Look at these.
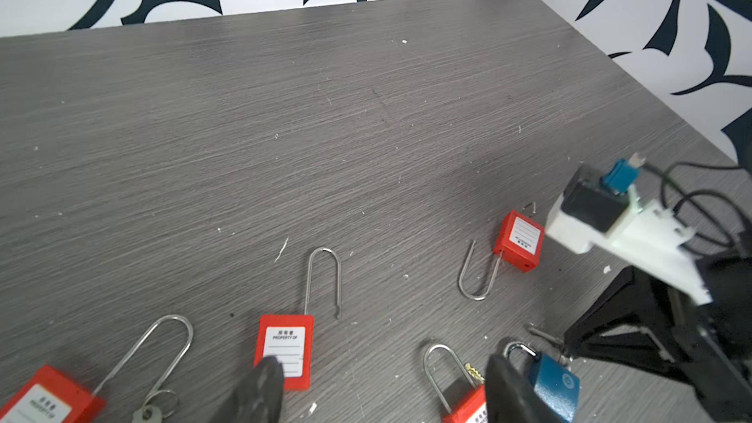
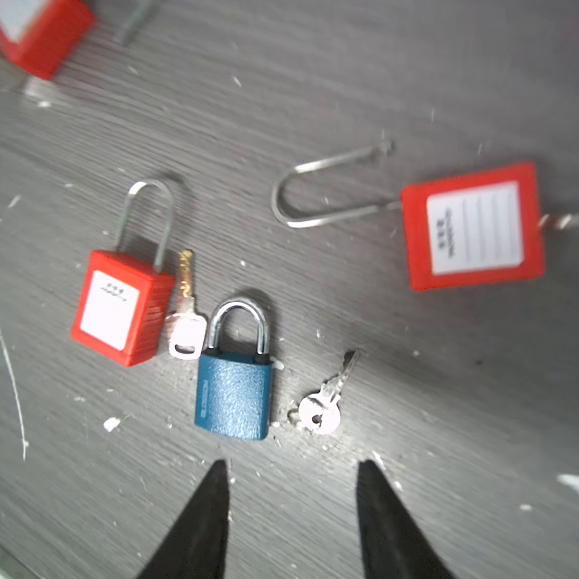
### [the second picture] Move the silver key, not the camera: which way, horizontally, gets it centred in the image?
right

